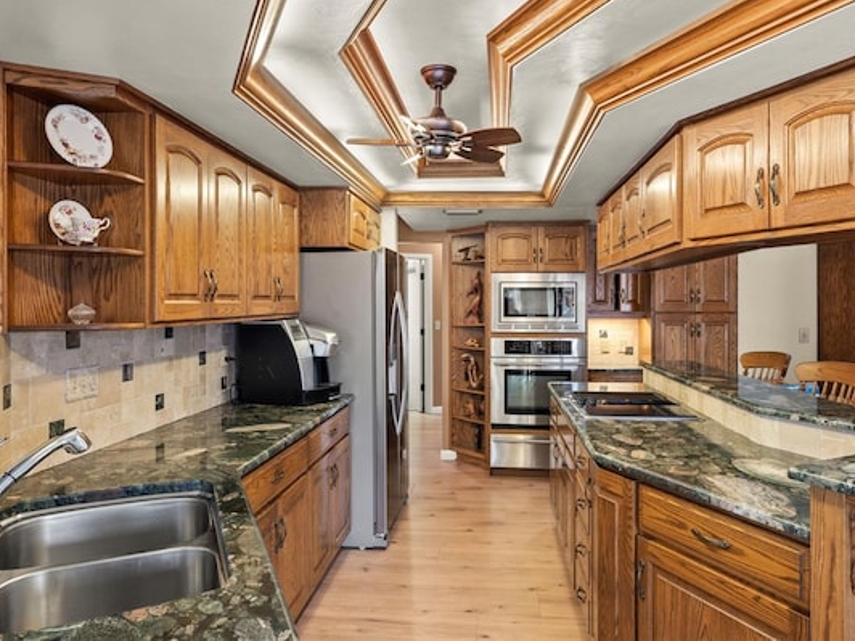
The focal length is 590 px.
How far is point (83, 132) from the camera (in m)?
1.915
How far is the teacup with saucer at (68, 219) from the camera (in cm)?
189.6
